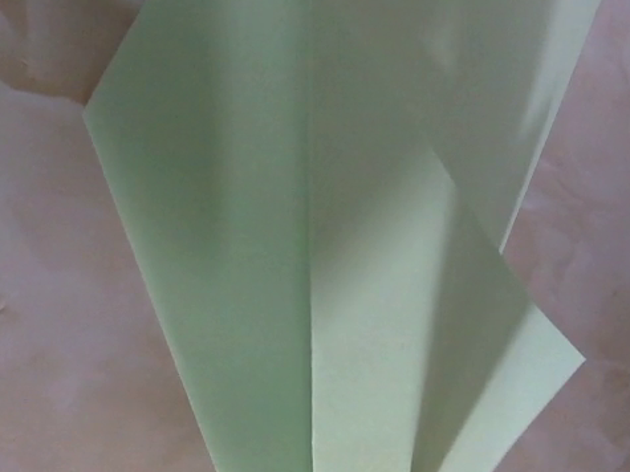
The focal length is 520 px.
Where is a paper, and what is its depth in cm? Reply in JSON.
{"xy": [358, 340], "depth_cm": 11.4}
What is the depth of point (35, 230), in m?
0.100
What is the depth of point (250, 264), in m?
0.112
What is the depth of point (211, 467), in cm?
11.0
